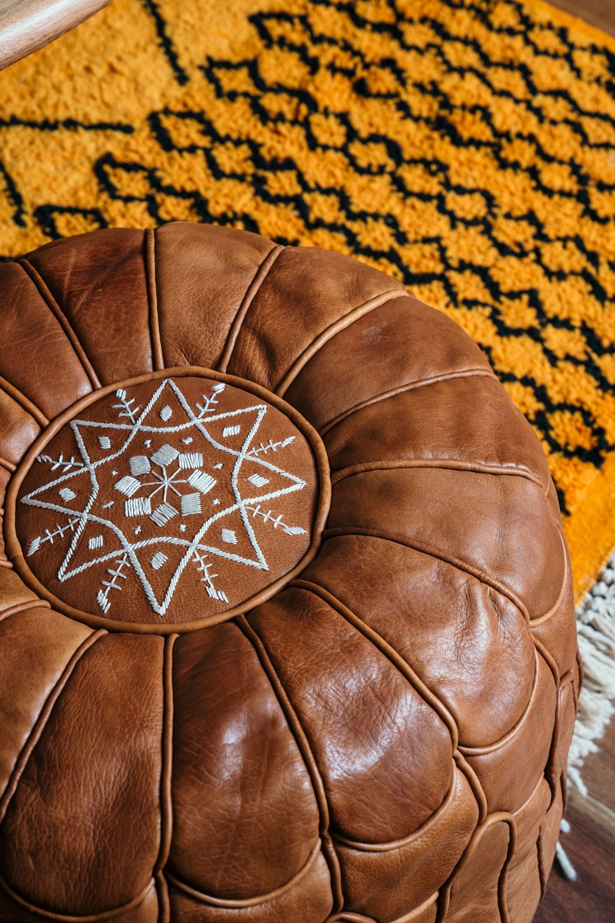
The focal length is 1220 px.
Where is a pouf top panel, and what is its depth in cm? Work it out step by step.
Pixel: (170, 500)
Edges: (15, 539), (324, 462)
Apparent size = sqrt((324 - 15)**2 + (539 - 462)**2) = 318 px
True size ~ 20.0 cm
Depth = focal length * true size / apparent size = 1220 * 20.0 / 318 = 76.7 cm
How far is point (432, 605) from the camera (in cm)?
71.7
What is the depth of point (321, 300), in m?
0.842
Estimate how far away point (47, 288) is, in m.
0.843
